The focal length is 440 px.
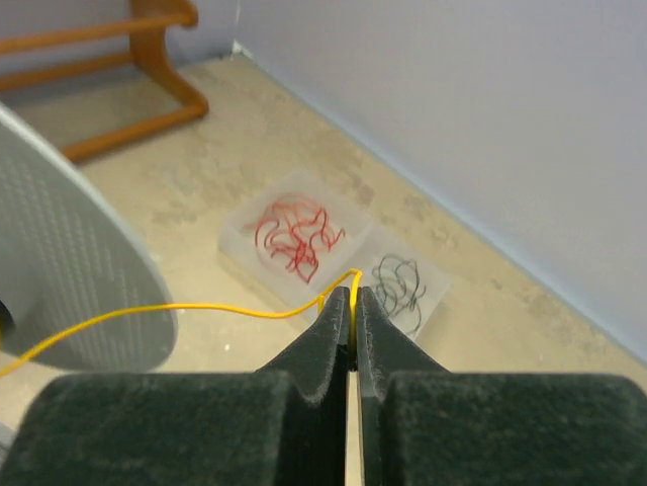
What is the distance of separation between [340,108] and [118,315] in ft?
2.566

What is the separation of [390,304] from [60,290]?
497 millimetres

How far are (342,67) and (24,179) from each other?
30.82 inches

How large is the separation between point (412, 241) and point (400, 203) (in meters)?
0.089

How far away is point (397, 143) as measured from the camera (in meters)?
0.845

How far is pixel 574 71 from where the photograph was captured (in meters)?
0.596

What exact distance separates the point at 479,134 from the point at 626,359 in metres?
0.456

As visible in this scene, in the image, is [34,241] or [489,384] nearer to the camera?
[489,384]

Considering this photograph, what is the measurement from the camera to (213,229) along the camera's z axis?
0.633 metres

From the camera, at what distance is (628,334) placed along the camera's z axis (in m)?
0.721

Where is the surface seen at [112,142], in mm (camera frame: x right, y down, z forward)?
(-301, -144, 653)

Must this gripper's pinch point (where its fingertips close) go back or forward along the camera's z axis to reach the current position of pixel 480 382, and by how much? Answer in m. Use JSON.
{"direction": "back", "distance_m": 0.116}

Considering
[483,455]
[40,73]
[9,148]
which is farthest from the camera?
[40,73]

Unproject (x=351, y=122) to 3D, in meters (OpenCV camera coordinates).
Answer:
(0.058, -0.242, 0.884)

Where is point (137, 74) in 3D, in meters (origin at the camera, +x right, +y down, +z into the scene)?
(-0.324, -0.296, 0.798)

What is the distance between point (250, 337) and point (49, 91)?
51.0 centimetres

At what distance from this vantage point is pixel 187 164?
69.9 cm

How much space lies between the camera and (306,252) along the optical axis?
0.638 metres

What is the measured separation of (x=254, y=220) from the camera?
652 millimetres

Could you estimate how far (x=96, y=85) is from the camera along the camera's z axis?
74.8cm

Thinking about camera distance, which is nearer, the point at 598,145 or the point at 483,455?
the point at 483,455

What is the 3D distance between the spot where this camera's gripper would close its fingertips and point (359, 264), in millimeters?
508

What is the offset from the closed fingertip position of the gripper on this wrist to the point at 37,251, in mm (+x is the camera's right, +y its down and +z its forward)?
(-107, -15, 7)

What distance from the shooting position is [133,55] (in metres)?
0.797

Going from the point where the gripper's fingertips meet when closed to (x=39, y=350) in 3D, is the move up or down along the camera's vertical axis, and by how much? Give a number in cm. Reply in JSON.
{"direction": "down", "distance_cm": 2.7}

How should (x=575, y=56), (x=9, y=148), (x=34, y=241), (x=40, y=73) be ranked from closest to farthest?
(x=9, y=148), (x=34, y=241), (x=575, y=56), (x=40, y=73)
